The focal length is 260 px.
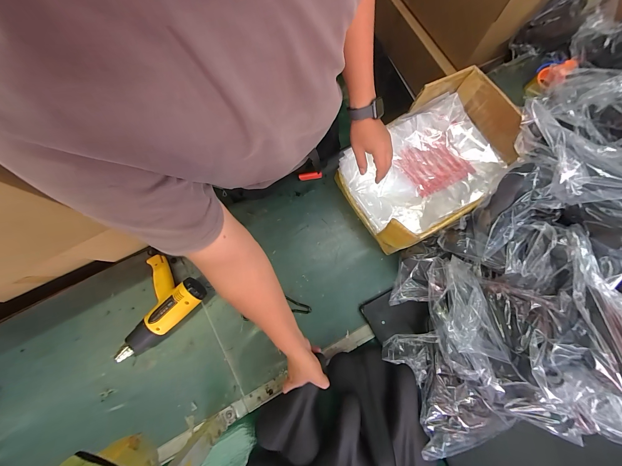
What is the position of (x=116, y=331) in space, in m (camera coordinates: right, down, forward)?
(-0.546, 0.276, 0.739)

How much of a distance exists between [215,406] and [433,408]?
542 mm

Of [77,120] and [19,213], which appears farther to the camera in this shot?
[19,213]

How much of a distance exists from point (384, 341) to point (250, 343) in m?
0.36

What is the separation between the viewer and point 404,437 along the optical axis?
616 millimetres

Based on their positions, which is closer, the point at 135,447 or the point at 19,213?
the point at 19,213

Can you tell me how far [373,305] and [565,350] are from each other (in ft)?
1.27

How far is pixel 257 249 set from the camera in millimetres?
455

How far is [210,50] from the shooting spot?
0.629 ft

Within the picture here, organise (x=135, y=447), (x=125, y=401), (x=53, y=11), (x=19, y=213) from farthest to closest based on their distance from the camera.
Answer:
1. (x=125, y=401)
2. (x=135, y=447)
3. (x=19, y=213)
4. (x=53, y=11)

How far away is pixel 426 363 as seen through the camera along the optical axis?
644mm

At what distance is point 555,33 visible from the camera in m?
0.87

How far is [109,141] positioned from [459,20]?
1262 mm

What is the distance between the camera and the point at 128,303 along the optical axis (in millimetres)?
771

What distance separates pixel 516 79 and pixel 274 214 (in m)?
0.95

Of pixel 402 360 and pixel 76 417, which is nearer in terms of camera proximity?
pixel 402 360

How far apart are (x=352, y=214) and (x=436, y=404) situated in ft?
1.69

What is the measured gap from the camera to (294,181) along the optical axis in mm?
827

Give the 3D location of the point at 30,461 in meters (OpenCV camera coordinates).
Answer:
(-0.729, 0.595, 0.686)

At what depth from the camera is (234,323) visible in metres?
0.75

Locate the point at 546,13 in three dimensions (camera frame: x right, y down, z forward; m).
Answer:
(0.768, -0.718, 0.862)

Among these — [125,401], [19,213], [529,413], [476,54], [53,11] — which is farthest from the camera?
[476,54]

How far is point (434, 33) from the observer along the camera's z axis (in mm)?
1051
